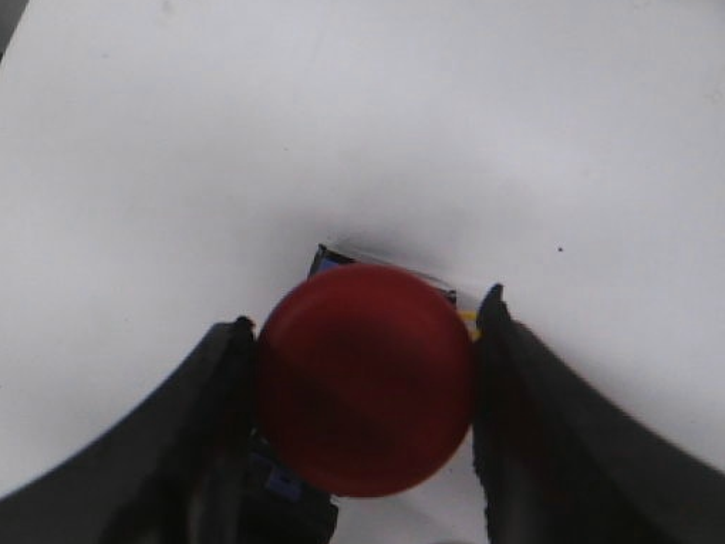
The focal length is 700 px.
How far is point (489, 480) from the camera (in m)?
0.113
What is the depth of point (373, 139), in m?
0.190
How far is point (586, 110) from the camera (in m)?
0.187
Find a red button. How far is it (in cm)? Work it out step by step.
Location: (366, 368)
Opposite edges: (366, 264), (366, 496)
Apparent size = 496 - 264 = 232 px
True size ≈ 3.8 cm
Distance = focal length · true size / apparent size = 700 · 3.8 / 232 = 11.5 cm
